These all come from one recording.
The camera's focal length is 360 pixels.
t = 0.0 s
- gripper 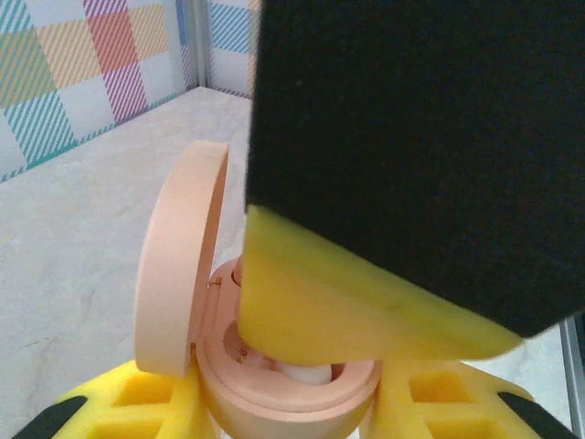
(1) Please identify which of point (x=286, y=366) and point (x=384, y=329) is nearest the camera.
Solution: Closer: point (x=384, y=329)
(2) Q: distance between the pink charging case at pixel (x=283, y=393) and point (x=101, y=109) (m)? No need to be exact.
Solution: Around 0.71 metres.
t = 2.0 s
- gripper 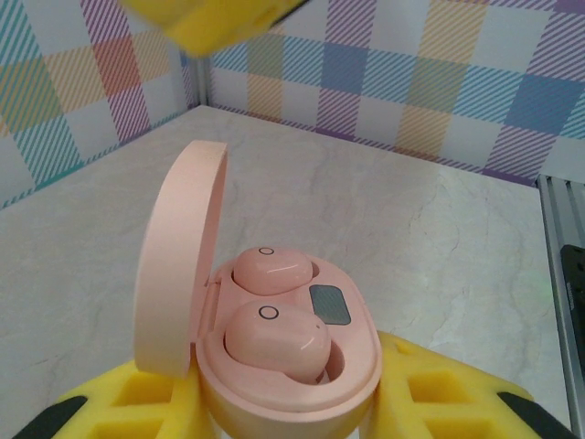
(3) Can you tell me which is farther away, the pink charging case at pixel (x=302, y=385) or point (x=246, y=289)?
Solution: point (x=246, y=289)
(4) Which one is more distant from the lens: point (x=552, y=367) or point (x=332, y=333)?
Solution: Point (x=552, y=367) is deeper.
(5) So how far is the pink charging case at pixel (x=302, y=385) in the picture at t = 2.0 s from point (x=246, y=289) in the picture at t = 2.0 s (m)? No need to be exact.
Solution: About 0.03 metres apart.
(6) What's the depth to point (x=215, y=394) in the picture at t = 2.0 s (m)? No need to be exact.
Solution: Depth: 0.06 metres.
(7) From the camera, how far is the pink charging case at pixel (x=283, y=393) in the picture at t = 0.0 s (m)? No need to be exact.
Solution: Depth: 0.06 metres.
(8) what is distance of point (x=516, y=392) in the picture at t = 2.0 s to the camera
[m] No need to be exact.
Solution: It's 0.06 metres away.
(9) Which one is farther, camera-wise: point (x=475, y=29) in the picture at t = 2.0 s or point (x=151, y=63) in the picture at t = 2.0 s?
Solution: Probably point (x=151, y=63) in the picture at t = 2.0 s.
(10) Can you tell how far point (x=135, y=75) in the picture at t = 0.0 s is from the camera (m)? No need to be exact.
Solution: It's roughly 0.69 metres from the lens.
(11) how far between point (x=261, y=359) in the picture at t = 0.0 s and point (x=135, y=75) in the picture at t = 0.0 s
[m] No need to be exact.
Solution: Around 0.75 metres.
